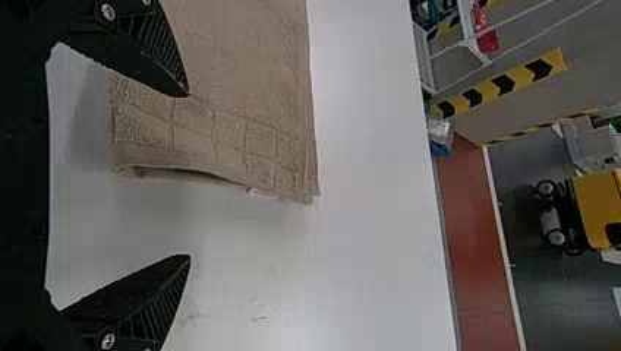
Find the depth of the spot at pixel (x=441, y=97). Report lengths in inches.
Around 87.5 in

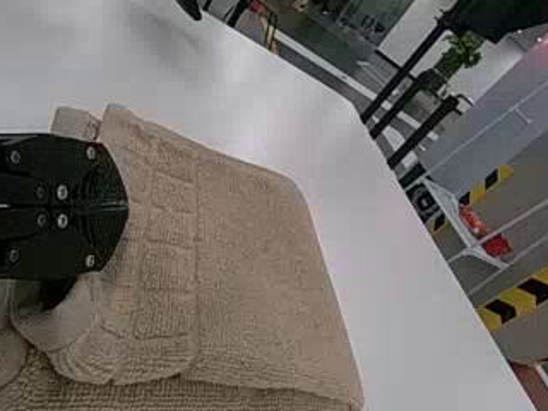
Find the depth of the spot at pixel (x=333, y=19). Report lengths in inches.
Around 251.6 in

